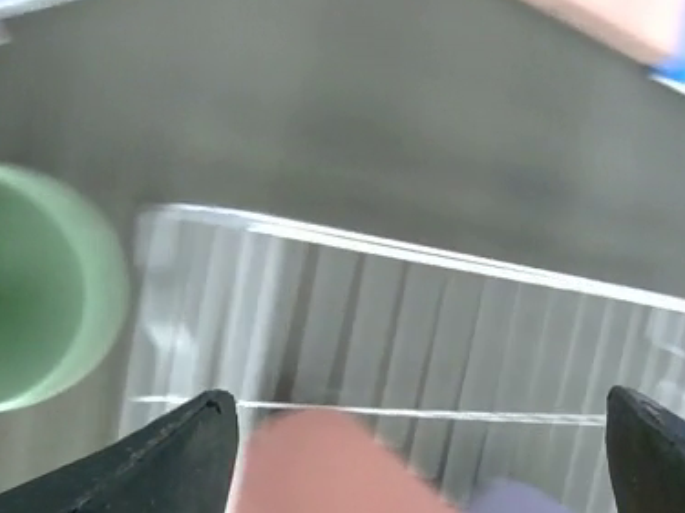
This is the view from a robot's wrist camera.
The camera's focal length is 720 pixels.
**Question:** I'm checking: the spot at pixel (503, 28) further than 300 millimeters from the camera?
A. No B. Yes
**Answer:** B. Yes

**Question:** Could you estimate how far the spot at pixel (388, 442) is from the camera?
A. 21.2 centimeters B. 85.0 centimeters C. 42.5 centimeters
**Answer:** C. 42.5 centimeters

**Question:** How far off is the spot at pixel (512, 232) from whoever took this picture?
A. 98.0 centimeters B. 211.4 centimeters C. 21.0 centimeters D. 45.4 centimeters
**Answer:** D. 45.4 centimeters

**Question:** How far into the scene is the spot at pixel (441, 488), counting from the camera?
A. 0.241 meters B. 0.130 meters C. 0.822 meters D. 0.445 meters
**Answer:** D. 0.445 meters

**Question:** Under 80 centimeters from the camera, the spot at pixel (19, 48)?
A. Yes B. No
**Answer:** A. Yes

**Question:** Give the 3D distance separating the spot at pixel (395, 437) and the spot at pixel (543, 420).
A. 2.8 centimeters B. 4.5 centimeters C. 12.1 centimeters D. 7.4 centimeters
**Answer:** C. 12.1 centimeters

